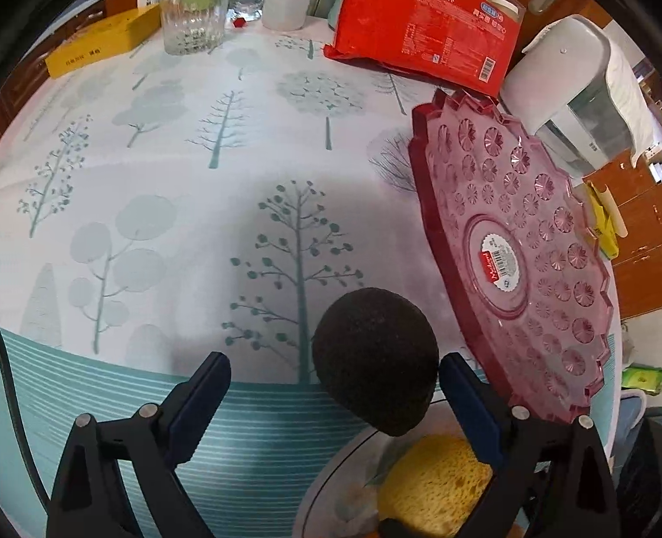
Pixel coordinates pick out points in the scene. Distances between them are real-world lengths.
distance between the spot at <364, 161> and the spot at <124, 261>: 18 cm
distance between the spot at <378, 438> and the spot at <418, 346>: 7 cm
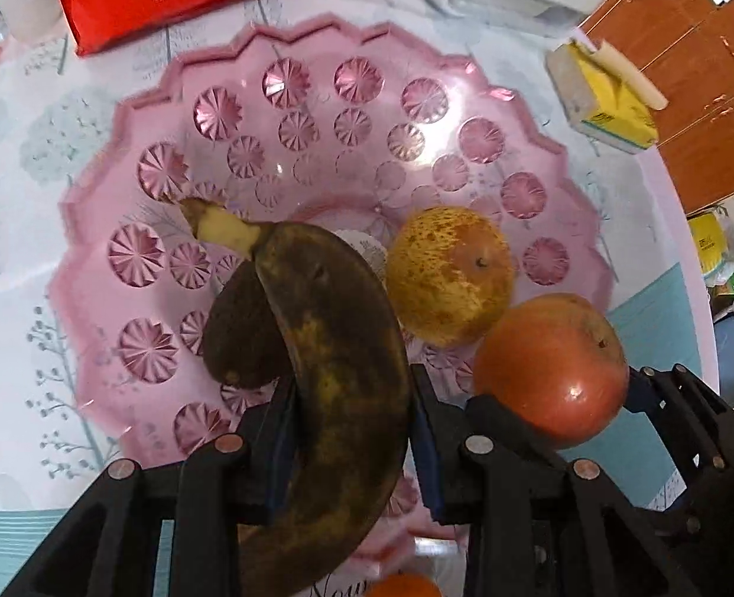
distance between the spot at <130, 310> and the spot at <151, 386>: 3 cm
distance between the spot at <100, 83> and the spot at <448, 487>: 32 cm
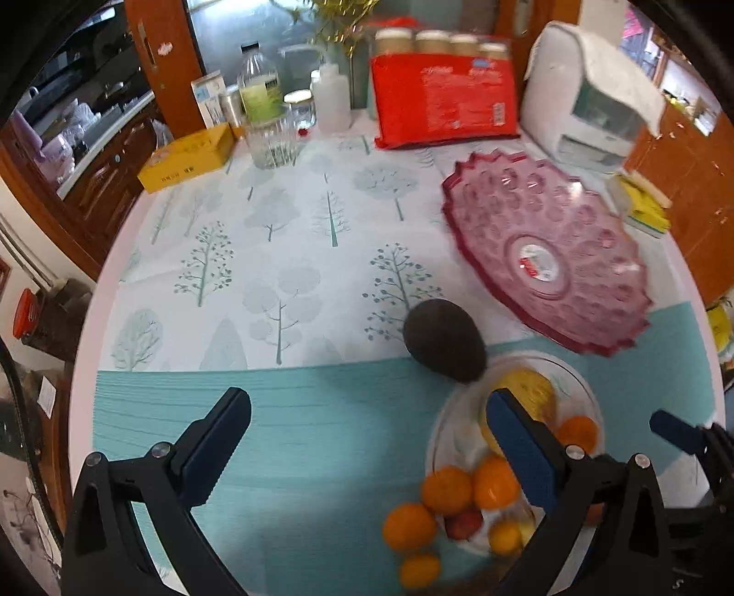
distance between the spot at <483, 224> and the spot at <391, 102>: 23 cm
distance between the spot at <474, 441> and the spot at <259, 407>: 19 cm
